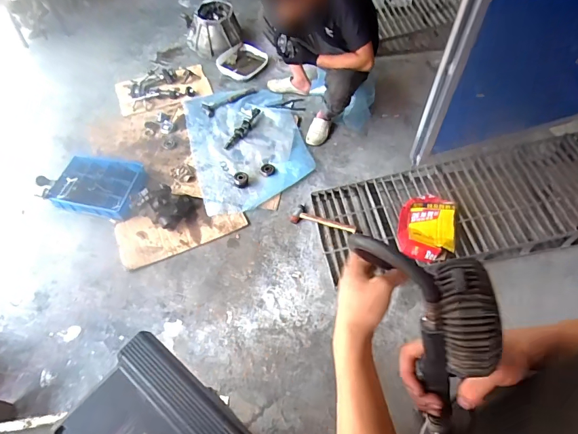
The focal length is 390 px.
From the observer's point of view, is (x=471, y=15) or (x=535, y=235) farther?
(x=535, y=235)

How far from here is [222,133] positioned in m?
1.744

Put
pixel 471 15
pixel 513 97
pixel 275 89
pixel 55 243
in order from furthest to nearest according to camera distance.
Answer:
pixel 275 89
pixel 55 243
pixel 513 97
pixel 471 15

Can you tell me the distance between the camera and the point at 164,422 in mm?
597

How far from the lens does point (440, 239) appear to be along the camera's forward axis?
1373 millimetres

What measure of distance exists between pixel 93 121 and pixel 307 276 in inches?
44.34

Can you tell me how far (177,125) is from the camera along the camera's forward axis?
1716 mm

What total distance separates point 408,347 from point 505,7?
0.911 m

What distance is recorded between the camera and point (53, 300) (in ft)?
4.594

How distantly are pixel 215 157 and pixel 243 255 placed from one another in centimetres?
47.1

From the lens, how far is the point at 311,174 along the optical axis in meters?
1.654

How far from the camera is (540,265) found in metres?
1.372

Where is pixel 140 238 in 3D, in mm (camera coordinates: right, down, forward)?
(-574, 85, 1516)

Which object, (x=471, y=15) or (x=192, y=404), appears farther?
(x=471, y=15)

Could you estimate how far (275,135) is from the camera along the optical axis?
5.676ft

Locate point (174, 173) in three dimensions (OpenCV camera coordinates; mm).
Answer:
(-481, -181, 1647)

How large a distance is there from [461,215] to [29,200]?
1621 millimetres

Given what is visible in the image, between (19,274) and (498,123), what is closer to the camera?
(498,123)

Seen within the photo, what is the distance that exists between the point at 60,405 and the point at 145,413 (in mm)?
810

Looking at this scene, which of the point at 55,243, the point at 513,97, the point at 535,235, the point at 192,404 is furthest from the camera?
the point at 55,243

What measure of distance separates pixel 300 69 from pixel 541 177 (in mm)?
1053

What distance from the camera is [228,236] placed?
5.090 ft

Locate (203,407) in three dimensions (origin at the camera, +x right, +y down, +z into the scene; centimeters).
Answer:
(-12.9, 29.0, 59.0)
